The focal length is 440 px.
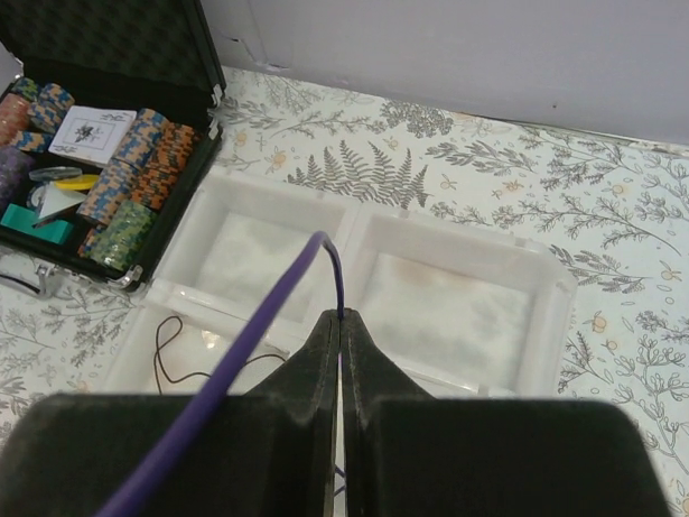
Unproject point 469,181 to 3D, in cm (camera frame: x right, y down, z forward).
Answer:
(12.5, -7.7, 43.7)

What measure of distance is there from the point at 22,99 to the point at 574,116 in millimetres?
622

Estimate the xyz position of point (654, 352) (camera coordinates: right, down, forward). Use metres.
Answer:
(0.252, 0.076, 0.352)

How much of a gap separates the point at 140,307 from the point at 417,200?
10.90 inches

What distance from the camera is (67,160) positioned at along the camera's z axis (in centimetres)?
50.7

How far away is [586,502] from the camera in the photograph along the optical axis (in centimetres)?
2.9

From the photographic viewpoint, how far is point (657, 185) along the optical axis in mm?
406

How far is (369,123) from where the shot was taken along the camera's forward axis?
0.483 metres

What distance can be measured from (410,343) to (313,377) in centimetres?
30.6

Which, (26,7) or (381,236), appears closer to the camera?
(381,236)

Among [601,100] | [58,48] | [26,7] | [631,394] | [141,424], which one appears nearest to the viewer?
[141,424]

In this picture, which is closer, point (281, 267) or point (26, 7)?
point (281, 267)

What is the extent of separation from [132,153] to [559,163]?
43.5 cm

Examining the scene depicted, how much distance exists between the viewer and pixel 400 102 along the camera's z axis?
48.7 centimetres

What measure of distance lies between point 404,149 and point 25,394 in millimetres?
450

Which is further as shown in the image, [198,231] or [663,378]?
[198,231]

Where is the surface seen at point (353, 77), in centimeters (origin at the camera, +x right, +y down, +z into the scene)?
(1.0, -20.6, 50.2)

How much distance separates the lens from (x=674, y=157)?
1.359 feet

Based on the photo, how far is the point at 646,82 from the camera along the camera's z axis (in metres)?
0.382

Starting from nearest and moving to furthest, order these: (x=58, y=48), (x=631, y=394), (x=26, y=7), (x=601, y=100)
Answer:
(x=631, y=394) < (x=601, y=100) < (x=26, y=7) < (x=58, y=48)

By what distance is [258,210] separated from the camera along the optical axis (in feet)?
1.406

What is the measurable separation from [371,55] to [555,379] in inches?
14.26

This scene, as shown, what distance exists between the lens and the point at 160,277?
0.394 m
